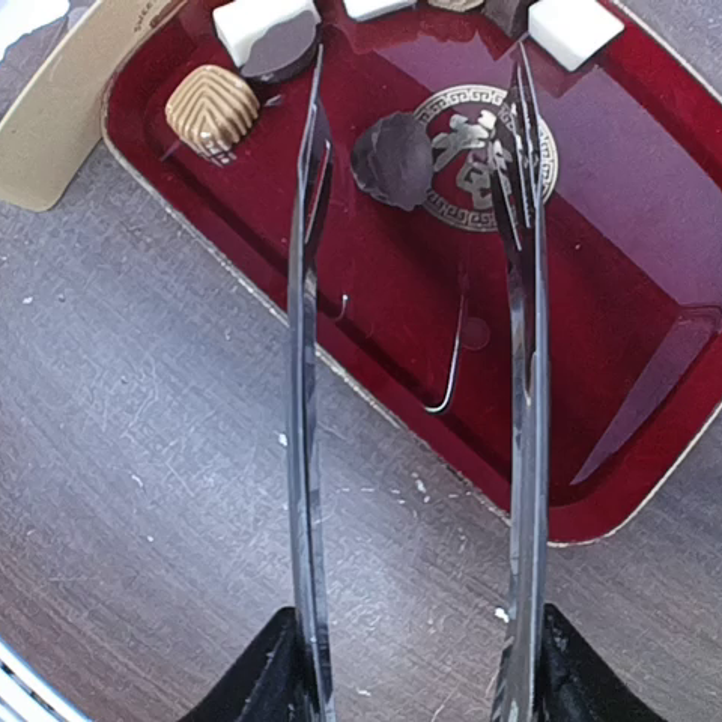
Does the end effector have to travel left to line up with the red tray at pixel 680,236?
A: Yes
B: No
B
Does the end effector have to travel left to line up with the round tan chocolate at pixel 212,109?
A: Yes
B: No
A
Does the end effector have to travel left to line up with the white cube at pixel 573,29?
A: No
B: Yes
A
